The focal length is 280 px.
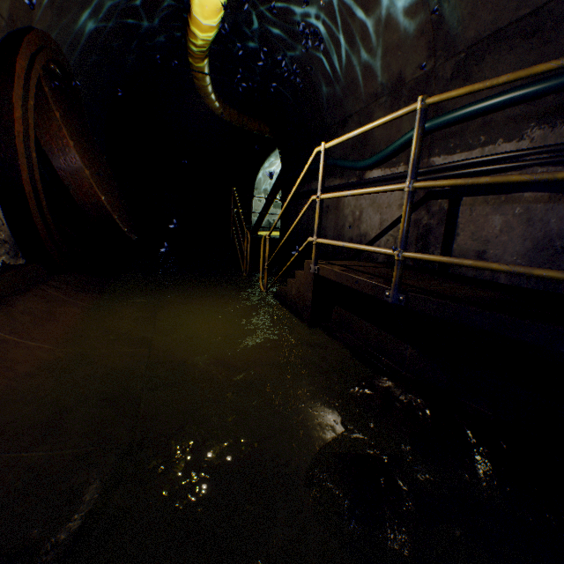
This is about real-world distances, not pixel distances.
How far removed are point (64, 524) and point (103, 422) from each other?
62 centimetres

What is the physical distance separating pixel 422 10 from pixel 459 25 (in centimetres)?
51

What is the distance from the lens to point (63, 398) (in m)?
1.89

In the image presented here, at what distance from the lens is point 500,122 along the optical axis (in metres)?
2.62

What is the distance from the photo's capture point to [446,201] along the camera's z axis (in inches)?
125

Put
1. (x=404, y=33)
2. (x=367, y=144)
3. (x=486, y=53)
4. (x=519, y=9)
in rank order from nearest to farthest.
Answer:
(x=519, y=9) → (x=486, y=53) → (x=404, y=33) → (x=367, y=144)

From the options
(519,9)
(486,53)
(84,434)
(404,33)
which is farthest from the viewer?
(404,33)

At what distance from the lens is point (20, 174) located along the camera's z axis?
2885mm

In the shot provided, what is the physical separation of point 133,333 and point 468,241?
3692mm

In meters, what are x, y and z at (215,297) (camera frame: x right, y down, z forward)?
(-1.22, 0.28, 5.18)

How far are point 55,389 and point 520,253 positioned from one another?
12.7 feet

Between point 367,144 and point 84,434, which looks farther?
point 367,144

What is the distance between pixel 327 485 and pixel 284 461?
371mm

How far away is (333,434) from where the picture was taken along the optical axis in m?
1.96

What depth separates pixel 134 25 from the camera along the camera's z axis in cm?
484

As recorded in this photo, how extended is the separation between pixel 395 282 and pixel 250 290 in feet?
12.7

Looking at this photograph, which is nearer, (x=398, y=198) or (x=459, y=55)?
(x=459, y=55)

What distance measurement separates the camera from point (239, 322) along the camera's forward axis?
3965mm

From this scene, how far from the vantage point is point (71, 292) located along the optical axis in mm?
3717

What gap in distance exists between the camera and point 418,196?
354cm

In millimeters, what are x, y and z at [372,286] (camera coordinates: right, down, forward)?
(729, 39, 2277)

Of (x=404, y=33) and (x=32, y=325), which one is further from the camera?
(x=404, y=33)

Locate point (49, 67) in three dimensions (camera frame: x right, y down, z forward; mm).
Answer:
(-3093, -2858, 3756)
